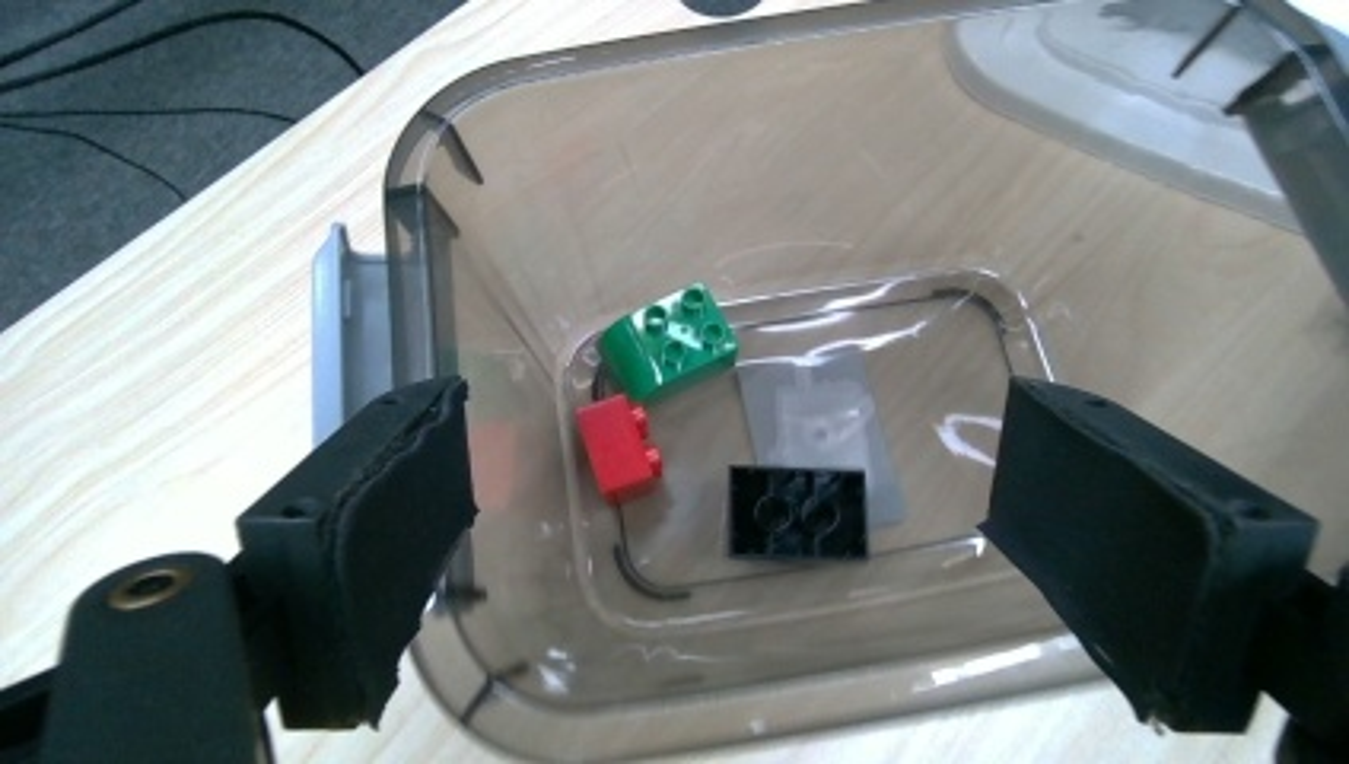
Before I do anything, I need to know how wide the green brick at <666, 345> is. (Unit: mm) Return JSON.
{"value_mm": 33}

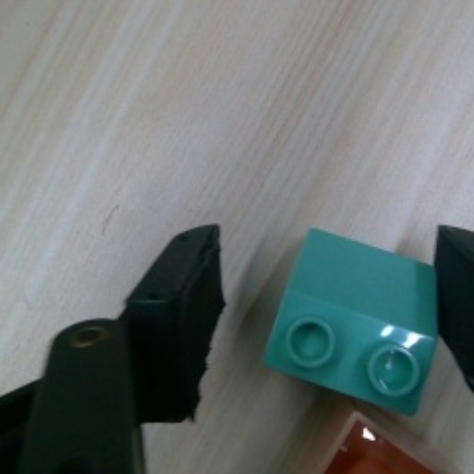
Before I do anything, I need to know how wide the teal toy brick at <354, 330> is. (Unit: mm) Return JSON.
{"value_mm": 31}

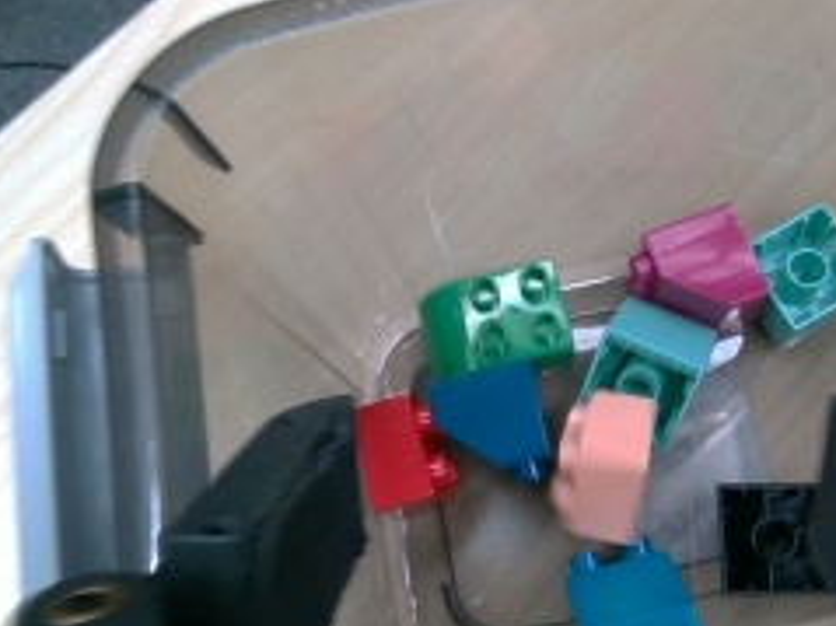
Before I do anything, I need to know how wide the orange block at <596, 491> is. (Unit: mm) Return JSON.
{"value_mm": 24}

